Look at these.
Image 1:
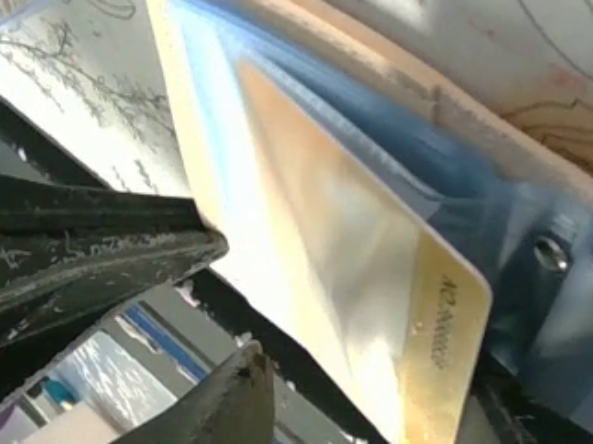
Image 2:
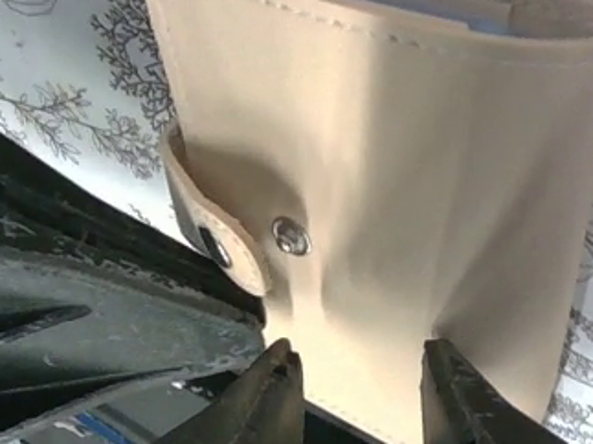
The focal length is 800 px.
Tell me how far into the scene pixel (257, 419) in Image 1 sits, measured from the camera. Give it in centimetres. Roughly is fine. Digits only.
13
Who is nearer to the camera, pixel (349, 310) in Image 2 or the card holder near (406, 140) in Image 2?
card holder near (406, 140) in Image 2
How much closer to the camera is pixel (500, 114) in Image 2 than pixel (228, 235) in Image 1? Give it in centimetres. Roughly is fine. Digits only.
7
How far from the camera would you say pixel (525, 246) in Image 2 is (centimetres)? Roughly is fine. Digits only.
13
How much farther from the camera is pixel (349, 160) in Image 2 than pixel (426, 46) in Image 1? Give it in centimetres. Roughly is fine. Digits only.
2
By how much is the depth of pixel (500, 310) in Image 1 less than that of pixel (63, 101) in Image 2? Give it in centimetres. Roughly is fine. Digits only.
9
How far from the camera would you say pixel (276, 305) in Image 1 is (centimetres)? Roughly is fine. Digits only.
18
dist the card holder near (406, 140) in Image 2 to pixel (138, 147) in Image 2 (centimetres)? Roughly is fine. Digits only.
9
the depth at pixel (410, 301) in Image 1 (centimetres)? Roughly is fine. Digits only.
13
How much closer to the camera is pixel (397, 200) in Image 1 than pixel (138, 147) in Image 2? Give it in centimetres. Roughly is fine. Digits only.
8
